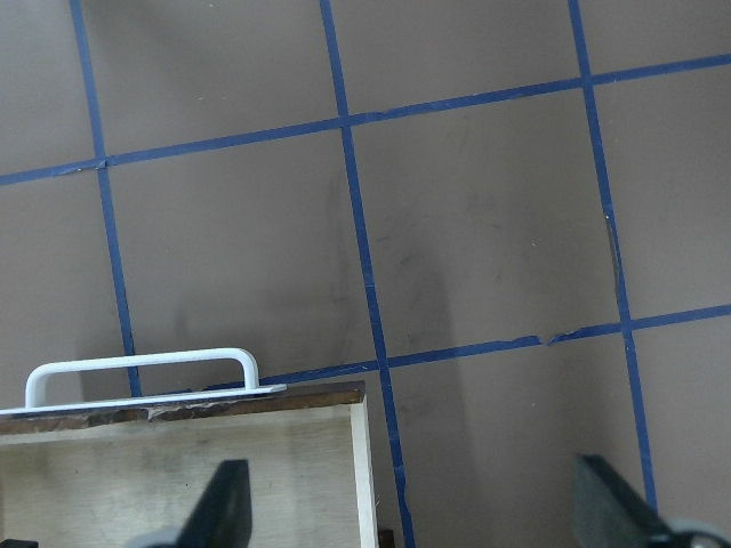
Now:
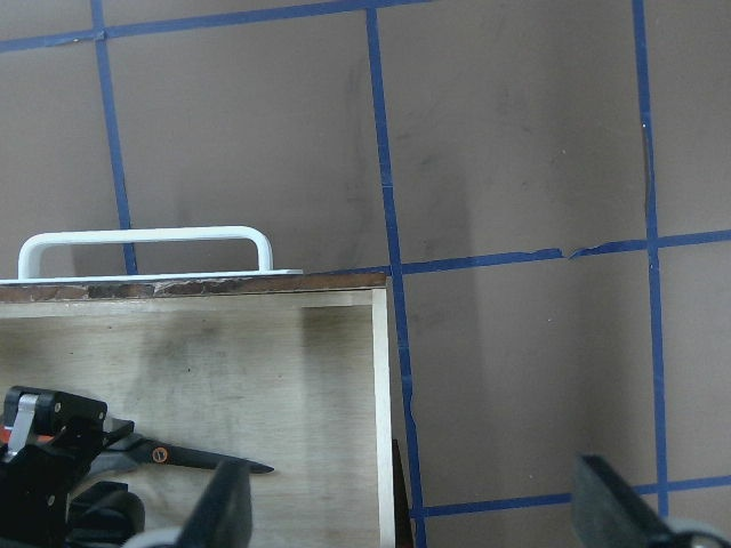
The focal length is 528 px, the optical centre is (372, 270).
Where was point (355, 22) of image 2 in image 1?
[332, 139]
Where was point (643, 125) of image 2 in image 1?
[606, 216]
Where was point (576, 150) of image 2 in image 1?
[544, 242]
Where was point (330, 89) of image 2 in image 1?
[312, 200]
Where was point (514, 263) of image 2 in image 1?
[495, 351]
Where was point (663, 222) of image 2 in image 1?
[634, 305]
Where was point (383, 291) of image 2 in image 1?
[359, 405]
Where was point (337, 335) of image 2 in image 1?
[323, 441]
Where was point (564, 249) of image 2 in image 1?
[542, 336]
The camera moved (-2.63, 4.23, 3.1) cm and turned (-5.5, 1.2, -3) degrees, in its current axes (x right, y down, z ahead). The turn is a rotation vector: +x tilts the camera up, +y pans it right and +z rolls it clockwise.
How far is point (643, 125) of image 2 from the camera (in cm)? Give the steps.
Match in image 1: (606, 216)
Lens distortion: small
Corrected for the turn = (606, 216) rotated by (5.5, -1.2, 3) degrees = (600, 177)
Disparity in y = 177 - 125 = 52 px
Pixels from centre = 177 - 270 = -93 px
Depth = (focal length · move down - pixels from centre · move ahead) / disparity = (528 · 4.23 - (-93) · 3.1) / 52 = (2233.44 - (-288.3)) / 52 = 2521.74 / 52 = 48.5 cm
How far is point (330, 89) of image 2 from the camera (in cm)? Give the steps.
Match in image 1: (312, 200)
Lens distortion: small
Corrected for the turn = (312, 200) rotated by (5.5, -1.2, 3) degrees = (305, 144)
Disparity in y = 144 - 89 = 55 px
Pixels from centre = 144 - 270 = -126 px
Depth = (focal length · move down - pixels from centre · move ahead) / disparity = (528 · 4.23 - (-126) · 3.1) / 55 = (2233.44 - (-390.6)) / 55 = 2624.04 / 55 = 47.7 cm
